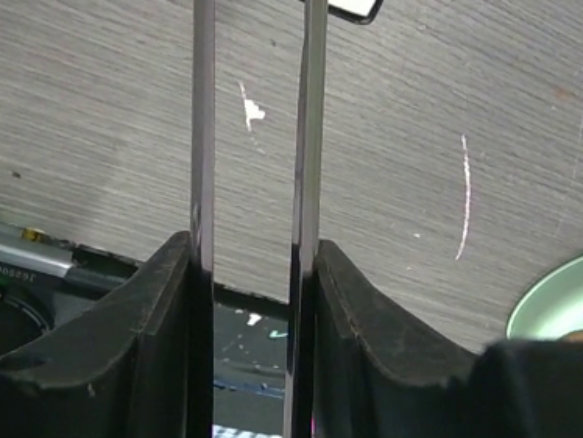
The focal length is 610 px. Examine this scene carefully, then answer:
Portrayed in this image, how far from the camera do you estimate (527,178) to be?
0.300 m

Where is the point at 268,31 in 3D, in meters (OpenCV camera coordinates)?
(-0.009, -0.072, 0.233)

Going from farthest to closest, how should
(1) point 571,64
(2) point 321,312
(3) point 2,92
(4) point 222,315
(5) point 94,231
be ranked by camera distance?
(4) point 222,315 → (5) point 94,231 → (1) point 571,64 → (3) point 2,92 → (2) point 321,312

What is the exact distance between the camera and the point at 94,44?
0.742 feet

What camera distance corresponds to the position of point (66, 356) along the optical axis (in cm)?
7.4

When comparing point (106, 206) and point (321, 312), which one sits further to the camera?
point (106, 206)

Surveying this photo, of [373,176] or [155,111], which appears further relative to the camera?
[373,176]

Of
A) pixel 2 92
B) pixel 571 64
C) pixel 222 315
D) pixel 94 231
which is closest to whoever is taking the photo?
pixel 2 92

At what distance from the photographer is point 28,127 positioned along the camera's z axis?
9.66 inches

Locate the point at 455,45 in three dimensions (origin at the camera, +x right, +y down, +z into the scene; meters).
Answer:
(0.067, -0.070, 0.248)

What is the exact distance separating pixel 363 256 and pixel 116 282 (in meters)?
0.127

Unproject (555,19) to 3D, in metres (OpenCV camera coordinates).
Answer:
(0.106, -0.080, 0.245)

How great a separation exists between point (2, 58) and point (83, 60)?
3.1 centimetres

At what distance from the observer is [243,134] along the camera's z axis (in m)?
0.262

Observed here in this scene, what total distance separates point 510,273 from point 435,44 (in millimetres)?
153

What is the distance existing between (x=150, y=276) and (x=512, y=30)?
0.197 meters

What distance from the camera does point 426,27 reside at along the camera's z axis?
9.46 inches

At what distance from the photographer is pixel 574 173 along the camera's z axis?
11.90 inches

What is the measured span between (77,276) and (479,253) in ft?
0.682

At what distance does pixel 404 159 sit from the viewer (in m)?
0.283

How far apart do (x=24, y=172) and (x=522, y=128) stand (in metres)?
0.223

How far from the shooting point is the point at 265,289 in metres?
0.327

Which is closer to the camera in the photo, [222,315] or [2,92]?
[2,92]
